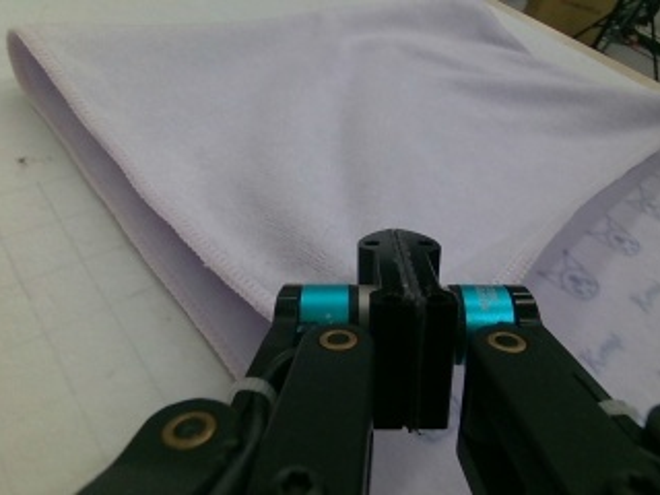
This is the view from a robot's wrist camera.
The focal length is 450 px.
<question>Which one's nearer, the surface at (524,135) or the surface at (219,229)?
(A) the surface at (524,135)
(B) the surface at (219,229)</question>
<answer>B</answer>
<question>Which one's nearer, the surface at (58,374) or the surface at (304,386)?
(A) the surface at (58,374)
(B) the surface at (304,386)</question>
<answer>B</answer>
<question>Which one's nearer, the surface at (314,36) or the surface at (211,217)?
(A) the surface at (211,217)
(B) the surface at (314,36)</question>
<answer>A</answer>
